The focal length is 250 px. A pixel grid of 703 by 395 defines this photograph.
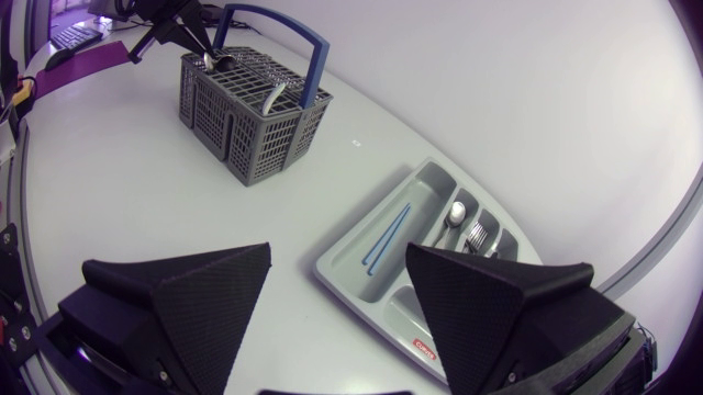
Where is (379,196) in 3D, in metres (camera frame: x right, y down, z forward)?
(0.067, 0.021, 0.435)

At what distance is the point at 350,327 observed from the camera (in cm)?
25.4

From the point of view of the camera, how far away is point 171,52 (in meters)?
0.52

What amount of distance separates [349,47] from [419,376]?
83.0cm

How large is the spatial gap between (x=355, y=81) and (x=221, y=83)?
0.56m

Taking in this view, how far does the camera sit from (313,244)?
31.7cm

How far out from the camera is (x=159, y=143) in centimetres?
31.6

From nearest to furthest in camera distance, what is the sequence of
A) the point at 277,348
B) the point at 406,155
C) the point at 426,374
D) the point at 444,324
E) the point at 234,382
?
the point at 444,324
the point at 234,382
the point at 277,348
the point at 426,374
the point at 406,155

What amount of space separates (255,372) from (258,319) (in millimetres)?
59

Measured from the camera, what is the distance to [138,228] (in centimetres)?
22.1

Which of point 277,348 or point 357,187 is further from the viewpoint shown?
point 357,187

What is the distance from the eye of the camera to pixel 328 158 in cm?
45.3

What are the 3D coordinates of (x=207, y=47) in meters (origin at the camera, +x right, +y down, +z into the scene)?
(-0.179, -0.184, 0.262)

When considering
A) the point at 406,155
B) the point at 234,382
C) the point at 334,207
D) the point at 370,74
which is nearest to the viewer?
the point at 234,382

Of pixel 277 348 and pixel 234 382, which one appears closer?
pixel 234 382

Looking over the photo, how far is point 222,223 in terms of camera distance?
0.28m

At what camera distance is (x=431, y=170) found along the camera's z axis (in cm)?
49.5

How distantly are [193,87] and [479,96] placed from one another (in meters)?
0.65

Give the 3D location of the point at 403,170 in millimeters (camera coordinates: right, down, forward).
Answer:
(134, -31, 527)

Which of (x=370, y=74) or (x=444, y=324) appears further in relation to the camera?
(x=370, y=74)

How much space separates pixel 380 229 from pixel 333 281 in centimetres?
14.2

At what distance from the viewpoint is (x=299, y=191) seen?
370 mm

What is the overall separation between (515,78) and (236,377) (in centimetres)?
78.6
